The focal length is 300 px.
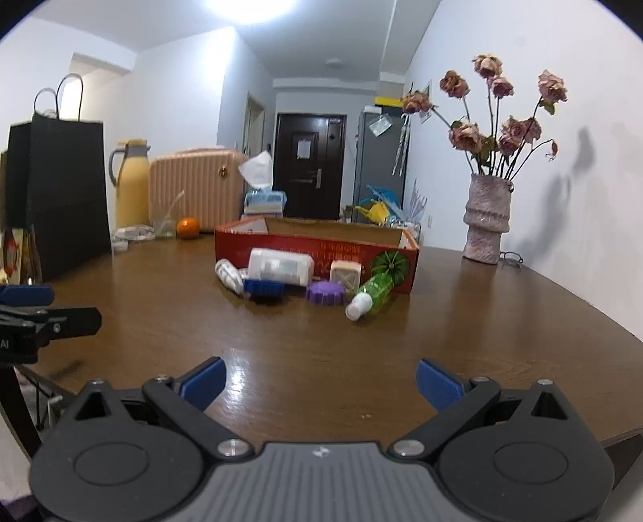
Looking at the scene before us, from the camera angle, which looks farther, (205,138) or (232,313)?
(205,138)

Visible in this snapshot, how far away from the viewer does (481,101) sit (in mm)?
1069

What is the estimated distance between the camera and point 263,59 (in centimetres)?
317.6

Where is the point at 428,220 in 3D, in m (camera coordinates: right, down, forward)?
(0.784, -0.518, 2.077)

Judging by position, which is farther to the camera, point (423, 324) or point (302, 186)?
point (302, 186)

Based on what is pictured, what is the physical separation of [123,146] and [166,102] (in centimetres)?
258.0

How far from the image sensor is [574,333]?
336mm

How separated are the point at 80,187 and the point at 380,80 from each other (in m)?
3.96

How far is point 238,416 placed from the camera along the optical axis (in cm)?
18.8

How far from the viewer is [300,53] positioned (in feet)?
9.80

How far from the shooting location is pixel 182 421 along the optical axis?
63 millimetres

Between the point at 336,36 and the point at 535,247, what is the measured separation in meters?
3.31

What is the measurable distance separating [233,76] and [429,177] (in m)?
2.40

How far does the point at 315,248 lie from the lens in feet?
1.46

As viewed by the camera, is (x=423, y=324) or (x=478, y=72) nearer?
(x=423, y=324)

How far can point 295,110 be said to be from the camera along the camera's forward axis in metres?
4.39

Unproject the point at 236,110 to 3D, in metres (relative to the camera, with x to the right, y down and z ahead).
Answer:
(-1.009, -2.095, 2.929)

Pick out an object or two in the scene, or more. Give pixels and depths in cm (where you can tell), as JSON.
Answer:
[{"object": "blue cap", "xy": [263, 287], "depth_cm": 36.8}, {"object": "small white tube", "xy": [229, 273], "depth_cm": 39.9}, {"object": "white bottle", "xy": [280, 266], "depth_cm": 39.2}, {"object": "open red cardboard box", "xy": [314, 249]}, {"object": "black paper bag", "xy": [60, 193]}, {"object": "yellow jug", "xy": [131, 185], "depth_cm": 75.3}]
